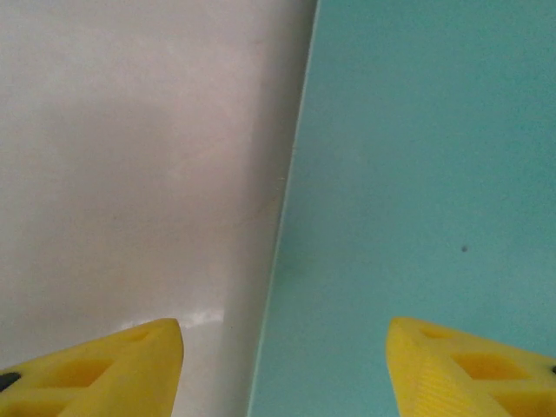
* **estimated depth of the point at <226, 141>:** 107 millimeters
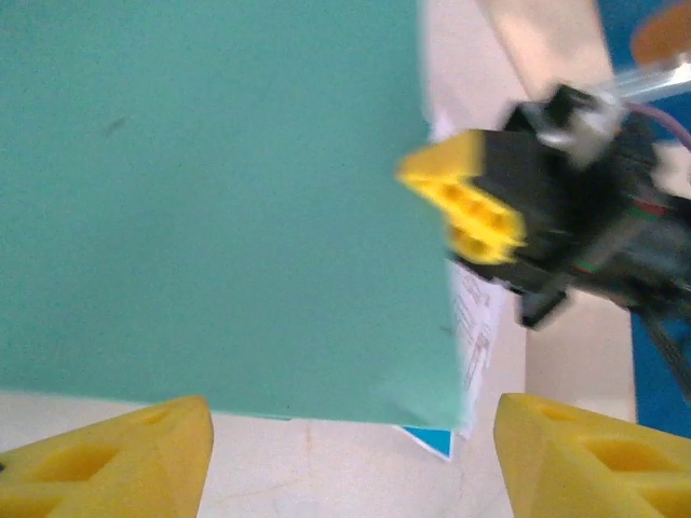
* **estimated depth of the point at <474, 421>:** 450 millimeters
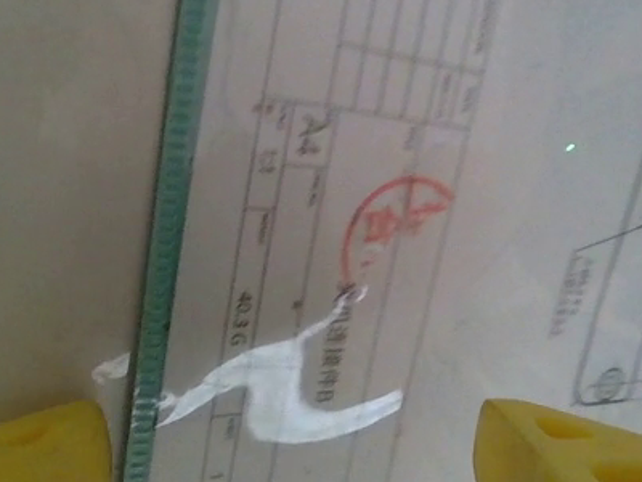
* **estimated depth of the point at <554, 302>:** 135 millimeters
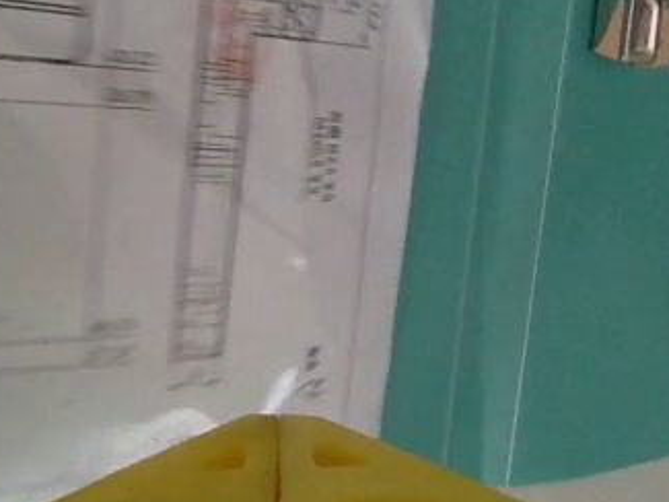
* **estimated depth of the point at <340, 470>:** 80 millimeters
